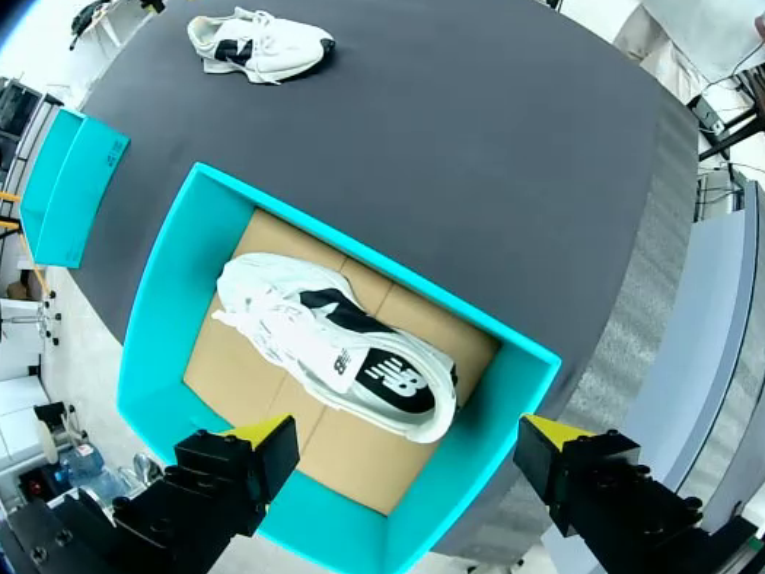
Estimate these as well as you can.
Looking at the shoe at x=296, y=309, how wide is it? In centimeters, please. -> 9.0 centimeters
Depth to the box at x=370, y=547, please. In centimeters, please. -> 27.8 centimeters
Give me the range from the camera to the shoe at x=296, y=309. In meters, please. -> 0.262 meters
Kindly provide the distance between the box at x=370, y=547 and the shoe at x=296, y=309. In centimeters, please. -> 28.8 centimeters
